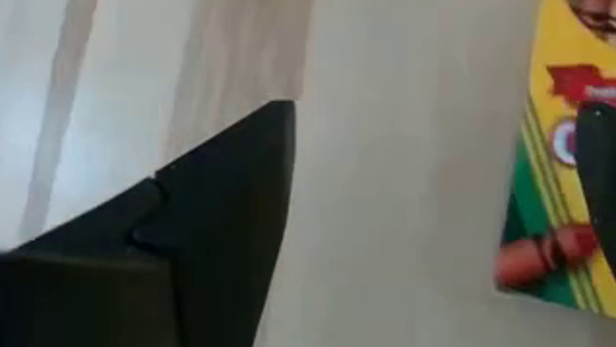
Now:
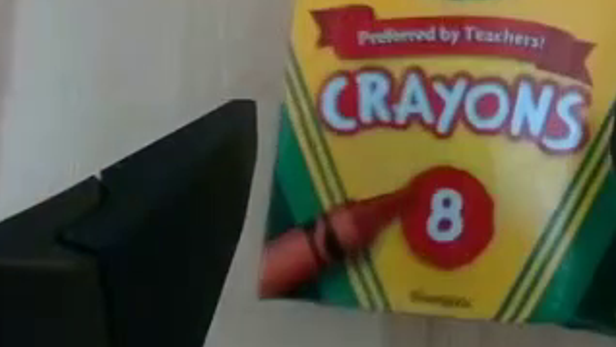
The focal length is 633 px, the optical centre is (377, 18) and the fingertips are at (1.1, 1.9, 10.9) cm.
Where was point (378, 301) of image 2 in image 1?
[594, 306]
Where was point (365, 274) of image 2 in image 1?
[583, 282]
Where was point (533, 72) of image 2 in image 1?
out of view
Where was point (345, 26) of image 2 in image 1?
[575, 80]
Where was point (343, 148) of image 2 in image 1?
[570, 179]
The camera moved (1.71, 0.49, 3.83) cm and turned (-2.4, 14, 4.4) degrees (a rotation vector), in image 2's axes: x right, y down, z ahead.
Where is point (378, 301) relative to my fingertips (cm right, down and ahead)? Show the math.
Same point in image 1: (594, 306)
Lens distortion: small
Without the rotation = (594, 306) rotated by (2.4, -14, -4.4) degrees = (448, 250)
Shift in x = 448 - 378 = 70 px
Pixels from centre = 448 - 377 = 71 px
Depth = (focal length × move right - pixels from centre × move ahead) / shift = (633 × 1.71 - 71 × 3.83) / 70 = (1082.43 - 271.93) / 70 = 810.5 / 70 = 11.6 cm
Right of the camera = (x - centre x) × depth / focal length = (378 - 377) × 11.6 / 633 = 0.0 cm
Down from the camera = (y - centre y) × depth / focal length = (301 - 18) × 11.6 / 633 = 5.2 cm
Offset = (right, down, depth) - fingertips = (0.0, 5.2, 11.6) - (1.1, 1.9, 10.9) = (-1.1, 3.3, 0.7) cm
If I closed now, would that point be between the fingertips? no
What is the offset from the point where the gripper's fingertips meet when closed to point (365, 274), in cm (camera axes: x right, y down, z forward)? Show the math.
Same point in image 1: (583, 282)
Lens distortion: small
Without the rotation = (583, 282) rotated by (2.4, -14, -4.4) degrees = (437, 229)
Shift in x = 437 - 365 = 72 px
Pixels from centre = 437 - 377 = 60 px
Depth = (focal length × move right - pixels from centre × move ahead) / shift = (633 × 1.71 - 60 × 3.83) / 72 = (1082.43 - 229.8) / 72 = 852.63 / 72 = 11.8 cm
Right of the camera = (x - centre x) × depth / focal length = (365 - 377) × 11.8 / 633 = -0.2 cm
Down from the camera = (y - centre y) × depth / focal length = (274 - 18) × 11.8 / 633 = 4.8 cm
Offset = (right, down, depth) - fingertips = (-0.2, 4.8, 11.8) - (1.1, 1.9, 10.9) = (-1.3, 2.9, 0.9) cm
If I closed now, would that point be between the fingertips? no
